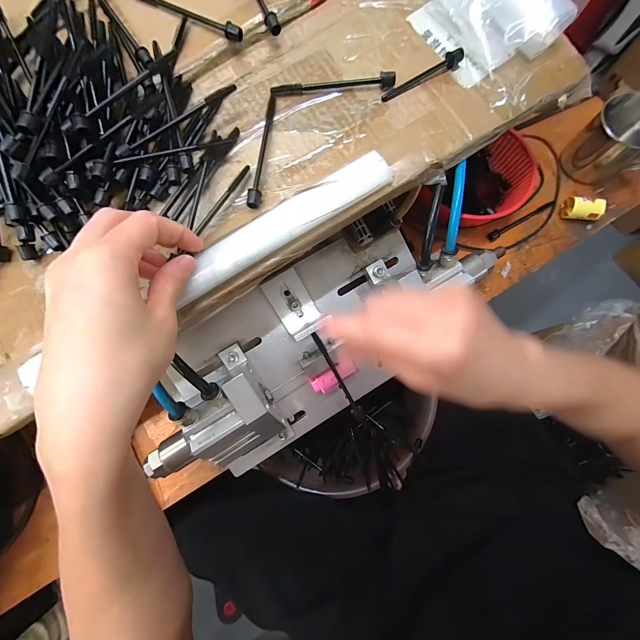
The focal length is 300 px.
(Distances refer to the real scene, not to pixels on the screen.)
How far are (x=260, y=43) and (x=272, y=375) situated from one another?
0.976ft

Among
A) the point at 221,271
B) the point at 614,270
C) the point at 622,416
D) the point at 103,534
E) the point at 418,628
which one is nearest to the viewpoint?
the point at 103,534

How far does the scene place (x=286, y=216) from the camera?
0.696 ft

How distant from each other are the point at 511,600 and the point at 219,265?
54.1 centimetres

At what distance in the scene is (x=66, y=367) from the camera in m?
0.128

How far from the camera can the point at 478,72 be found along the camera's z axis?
9.64 inches

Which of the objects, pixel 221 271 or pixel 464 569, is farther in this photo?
pixel 464 569

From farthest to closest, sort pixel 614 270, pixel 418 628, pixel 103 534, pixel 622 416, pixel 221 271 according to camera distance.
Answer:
pixel 614 270, pixel 418 628, pixel 622 416, pixel 221 271, pixel 103 534

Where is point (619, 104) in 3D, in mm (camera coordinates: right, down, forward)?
(333, -239, 329)

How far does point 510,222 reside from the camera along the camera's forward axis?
37.6cm

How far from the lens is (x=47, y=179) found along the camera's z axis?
200mm

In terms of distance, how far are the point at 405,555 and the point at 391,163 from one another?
1.747ft

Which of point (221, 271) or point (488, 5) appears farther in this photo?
point (488, 5)

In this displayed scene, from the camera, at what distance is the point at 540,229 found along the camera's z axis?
14.77 inches

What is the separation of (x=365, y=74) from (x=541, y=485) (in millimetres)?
509

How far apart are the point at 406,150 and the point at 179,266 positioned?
0.620 feet

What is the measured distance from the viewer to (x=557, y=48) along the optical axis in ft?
0.832

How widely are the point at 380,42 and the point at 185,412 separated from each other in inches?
13.46

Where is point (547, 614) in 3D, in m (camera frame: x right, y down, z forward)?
(0.276, 0.357, 0.359)

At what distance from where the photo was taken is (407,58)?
246 millimetres

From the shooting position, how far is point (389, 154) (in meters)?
0.229

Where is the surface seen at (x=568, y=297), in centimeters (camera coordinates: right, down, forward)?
(104.3, -9.4, 124.6)

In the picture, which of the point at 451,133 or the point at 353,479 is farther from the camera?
the point at 353,479
